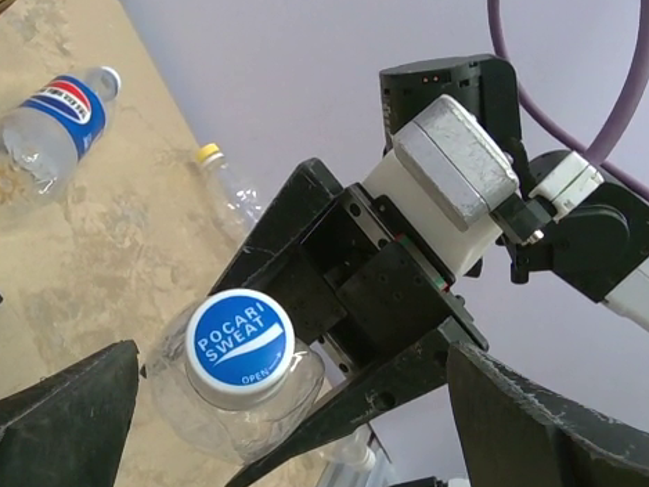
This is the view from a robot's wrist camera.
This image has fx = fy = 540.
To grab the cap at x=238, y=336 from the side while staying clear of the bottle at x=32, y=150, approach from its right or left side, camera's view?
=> right
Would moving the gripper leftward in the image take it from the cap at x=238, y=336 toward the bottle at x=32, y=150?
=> yes
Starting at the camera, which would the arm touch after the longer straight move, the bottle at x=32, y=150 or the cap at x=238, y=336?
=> the bottle
